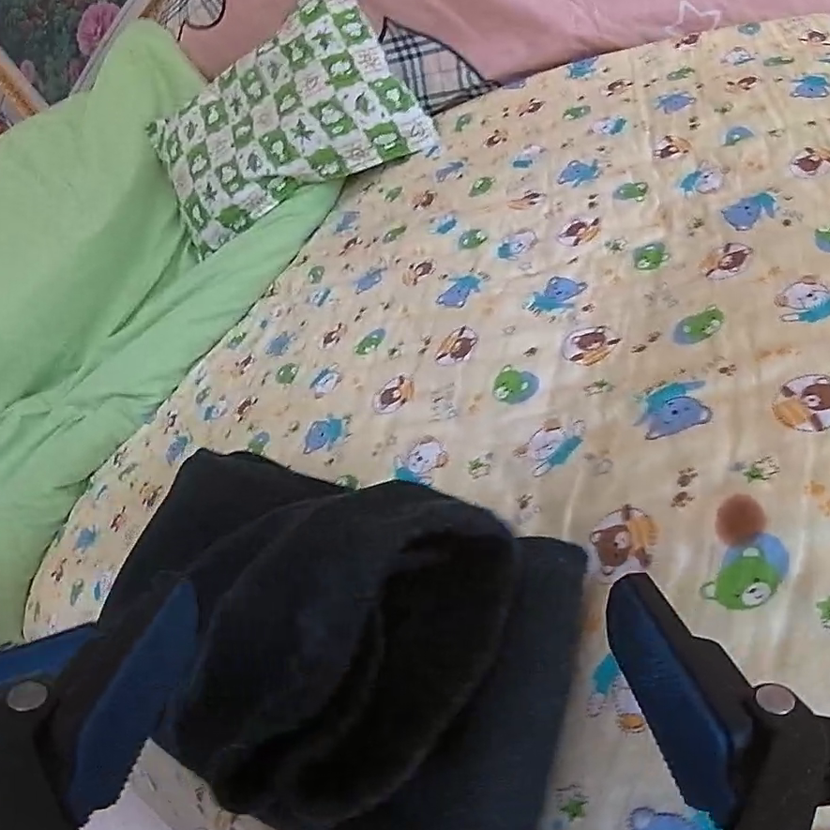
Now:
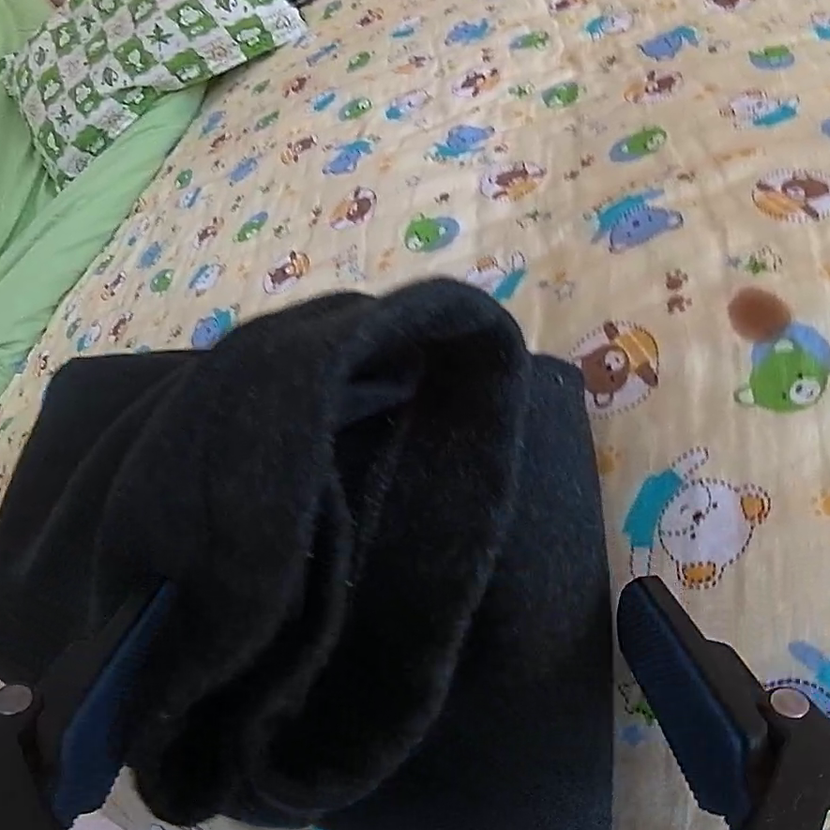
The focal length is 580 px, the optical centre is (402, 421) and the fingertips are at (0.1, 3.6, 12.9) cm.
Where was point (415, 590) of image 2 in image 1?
[412, 699]
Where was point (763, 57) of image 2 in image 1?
[828, 237]
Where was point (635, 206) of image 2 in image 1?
[678, 394]
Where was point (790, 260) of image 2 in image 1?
[783, 471]
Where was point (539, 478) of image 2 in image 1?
[522, 636]
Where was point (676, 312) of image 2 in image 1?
[678, 507]
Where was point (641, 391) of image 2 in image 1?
[636, 569]
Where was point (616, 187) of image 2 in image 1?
[669, 371]
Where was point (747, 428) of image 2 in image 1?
[702, 617]
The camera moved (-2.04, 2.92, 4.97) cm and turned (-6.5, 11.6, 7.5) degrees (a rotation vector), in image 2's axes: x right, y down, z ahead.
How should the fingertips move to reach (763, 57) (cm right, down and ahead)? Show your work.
Same point in image 1: (828, 237)
Lens distortion: too large to triangulate
Estimated depth ≈ 18.7 cm
Right of the camera ≈ 16.6 cm
Down from the camera ≈ -16.7 cm
Offset = (right, down, depth) - fingertips = (16.6, -16.7, 18.7) - (0.1, 3.6, 12.9) = (16.5, -20.3, 5.8) cm
Between the fingers? no
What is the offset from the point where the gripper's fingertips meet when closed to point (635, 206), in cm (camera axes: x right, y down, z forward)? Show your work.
Same point in image 1: (678, 394)
Lens distortion: too large to triangulate
Estimated depth ≈ 18.9 cm
Right of the camera ≈ 8.5 cm
Down from the camera ≈ -7.9 cm
Offset = (right, down, depth) - fingertips = (8.5, -7.9, 18.9) - (0.1, 3.6, 12.9) = (8.4, -11.5, 6.0) cm
Between the fingers? no
